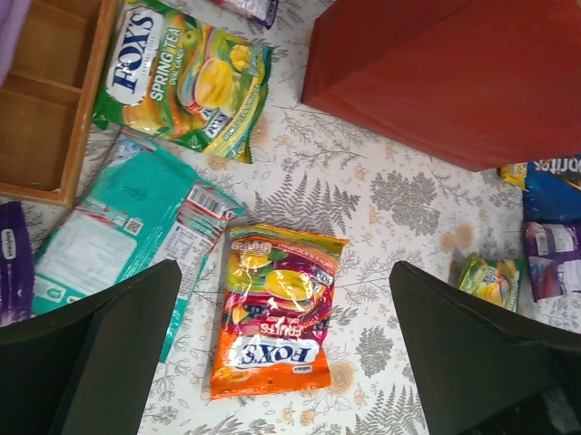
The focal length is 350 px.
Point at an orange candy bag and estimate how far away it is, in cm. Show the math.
Position in the image: (281, 271)
Endpoints: (269, 392), (289, 230)
Span in the image = √((289 − 269)² + (392 − 230)²) = 163 px
Physical span ≈ 17.2 cm
Depth = focal length × physical span ÷ span in the image = 350 × 17.2 ÷ 163 = 36.9 cm
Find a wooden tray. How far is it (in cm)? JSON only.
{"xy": [47, 94], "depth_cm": 28.1}
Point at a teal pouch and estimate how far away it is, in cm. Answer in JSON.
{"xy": [148, 212], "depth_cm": 31.3}
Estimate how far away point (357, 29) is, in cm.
32.6
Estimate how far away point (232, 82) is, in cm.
34.5
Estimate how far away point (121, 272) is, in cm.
30.3
